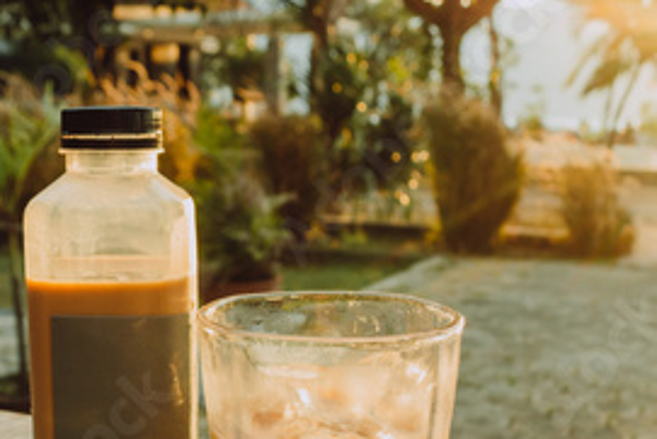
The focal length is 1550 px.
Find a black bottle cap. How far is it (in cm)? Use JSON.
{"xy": [110, 127], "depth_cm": 53.4}
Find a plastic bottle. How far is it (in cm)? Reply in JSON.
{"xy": [112, 331], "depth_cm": 55.3}
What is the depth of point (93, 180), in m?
0.565
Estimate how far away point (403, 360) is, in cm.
50.0
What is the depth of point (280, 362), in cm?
50.2
